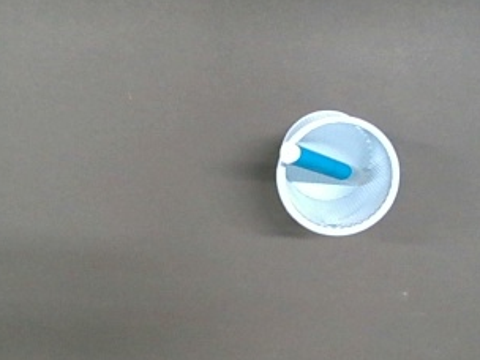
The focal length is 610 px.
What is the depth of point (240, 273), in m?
0.569
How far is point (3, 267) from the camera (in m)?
0.580
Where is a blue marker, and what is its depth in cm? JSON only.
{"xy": [326, 163], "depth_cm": 47.0}
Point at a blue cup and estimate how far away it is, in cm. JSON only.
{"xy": [338, 213], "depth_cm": 50.1}
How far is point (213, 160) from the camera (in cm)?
55.0
